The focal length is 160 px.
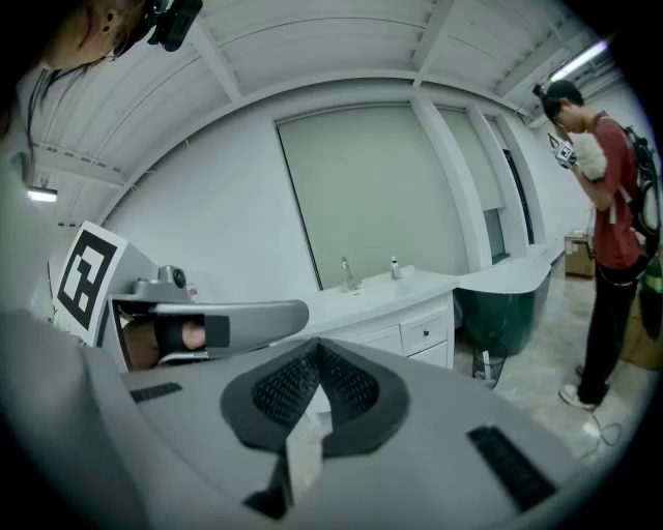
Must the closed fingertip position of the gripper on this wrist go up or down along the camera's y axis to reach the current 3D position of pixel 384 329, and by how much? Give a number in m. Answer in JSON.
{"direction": "down", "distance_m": 0.258}

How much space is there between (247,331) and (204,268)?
1477 mm

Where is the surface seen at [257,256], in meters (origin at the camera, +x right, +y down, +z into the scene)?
(-0.519, -0.069, 1.152)

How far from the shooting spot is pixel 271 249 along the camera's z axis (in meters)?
1.146

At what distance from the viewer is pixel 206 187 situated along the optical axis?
1.139 meters

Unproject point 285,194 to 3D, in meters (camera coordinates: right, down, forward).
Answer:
(-0.301, -0.548, 1.123)

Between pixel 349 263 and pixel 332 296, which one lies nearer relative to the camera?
pixel 332 296

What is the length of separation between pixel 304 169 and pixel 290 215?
0.508 meters

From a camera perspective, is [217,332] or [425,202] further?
[425,202]

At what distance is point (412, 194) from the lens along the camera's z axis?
122.9 cm

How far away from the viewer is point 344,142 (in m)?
1.230

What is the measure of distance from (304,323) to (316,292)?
41.65 inches

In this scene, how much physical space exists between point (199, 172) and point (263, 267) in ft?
3.869

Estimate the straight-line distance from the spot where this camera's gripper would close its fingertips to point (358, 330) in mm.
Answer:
662

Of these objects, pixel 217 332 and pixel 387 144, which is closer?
pixel 217 332

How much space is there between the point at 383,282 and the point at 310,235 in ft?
2.270

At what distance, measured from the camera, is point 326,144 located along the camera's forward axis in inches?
48.73

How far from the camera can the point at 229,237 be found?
1.152 metres

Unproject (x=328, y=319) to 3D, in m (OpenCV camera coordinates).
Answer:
(0.019, 0.244, 0.679)

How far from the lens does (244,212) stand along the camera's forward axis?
3.733 feet

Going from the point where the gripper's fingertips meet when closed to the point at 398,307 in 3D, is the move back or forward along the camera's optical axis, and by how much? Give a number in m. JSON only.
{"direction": "forward", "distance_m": 0.542}

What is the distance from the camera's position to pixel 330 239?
1.280m

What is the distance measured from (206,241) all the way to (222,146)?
36.86 inches

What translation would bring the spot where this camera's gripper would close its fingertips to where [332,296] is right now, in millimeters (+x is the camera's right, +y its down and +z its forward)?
(59, 169, 976)

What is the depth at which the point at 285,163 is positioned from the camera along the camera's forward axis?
1253 mm
